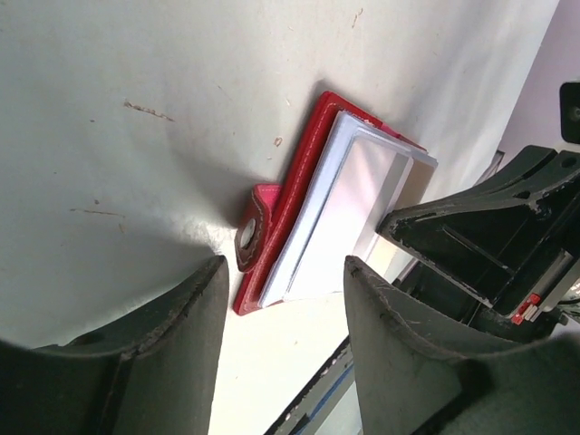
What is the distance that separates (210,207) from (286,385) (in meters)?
0.202

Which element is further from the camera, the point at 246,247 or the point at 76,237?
the point at 246,247

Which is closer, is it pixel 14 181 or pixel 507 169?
pixel 14 181

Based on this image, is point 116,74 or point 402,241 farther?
point 402,241

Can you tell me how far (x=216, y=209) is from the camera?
135 millimetres

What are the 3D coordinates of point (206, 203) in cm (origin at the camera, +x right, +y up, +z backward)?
(-2.8, 0.5, -12.9)

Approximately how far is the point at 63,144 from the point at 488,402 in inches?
3.58

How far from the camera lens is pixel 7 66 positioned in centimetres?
7.0

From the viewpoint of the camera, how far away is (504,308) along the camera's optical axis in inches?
8.69

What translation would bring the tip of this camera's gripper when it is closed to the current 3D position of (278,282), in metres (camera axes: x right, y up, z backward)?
(-0.003, -0.011, -0.028)

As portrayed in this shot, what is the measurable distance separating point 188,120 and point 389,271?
1.051 ft

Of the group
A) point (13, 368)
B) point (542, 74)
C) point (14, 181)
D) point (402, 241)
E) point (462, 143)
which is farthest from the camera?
point (542, 74)

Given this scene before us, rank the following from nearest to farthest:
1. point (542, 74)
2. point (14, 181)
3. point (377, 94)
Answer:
point (14, 181), point (377, 94), point (542, 74)

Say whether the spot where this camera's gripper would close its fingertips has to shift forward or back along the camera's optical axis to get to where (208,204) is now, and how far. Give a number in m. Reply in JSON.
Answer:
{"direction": "back", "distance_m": 0.019}

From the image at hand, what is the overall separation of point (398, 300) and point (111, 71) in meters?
0.087

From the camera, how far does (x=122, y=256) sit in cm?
11.1

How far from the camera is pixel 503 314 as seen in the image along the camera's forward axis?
22.0 centimetres

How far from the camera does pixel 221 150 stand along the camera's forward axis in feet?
0.406

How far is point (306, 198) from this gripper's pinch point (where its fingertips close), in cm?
3.3

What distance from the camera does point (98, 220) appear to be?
0.100 m

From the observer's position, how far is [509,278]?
8.77 inches

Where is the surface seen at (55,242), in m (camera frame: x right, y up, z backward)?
(-0.056, -0.006, -0.093)

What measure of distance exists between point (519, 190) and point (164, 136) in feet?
0.666

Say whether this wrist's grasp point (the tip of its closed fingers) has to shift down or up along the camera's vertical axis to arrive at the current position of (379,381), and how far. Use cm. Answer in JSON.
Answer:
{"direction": "down", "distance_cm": 2.0}

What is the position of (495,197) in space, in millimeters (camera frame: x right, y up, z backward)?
(119, 12, -225)

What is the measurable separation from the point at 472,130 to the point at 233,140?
1.169ft

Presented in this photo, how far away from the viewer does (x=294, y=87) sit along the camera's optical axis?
0.456 ft
